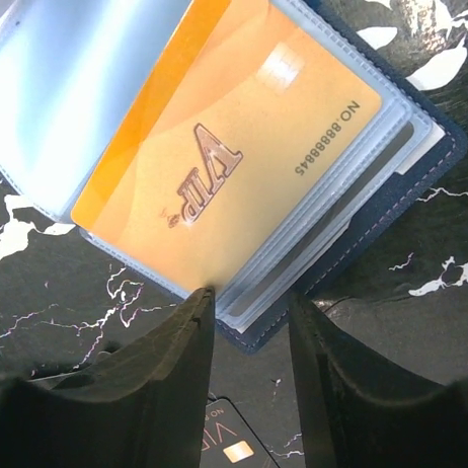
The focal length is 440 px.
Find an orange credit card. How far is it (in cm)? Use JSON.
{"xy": [253, 106], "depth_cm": 11.7}
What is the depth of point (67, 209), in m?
0.137
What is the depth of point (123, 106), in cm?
12.3
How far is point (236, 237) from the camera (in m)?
0.136
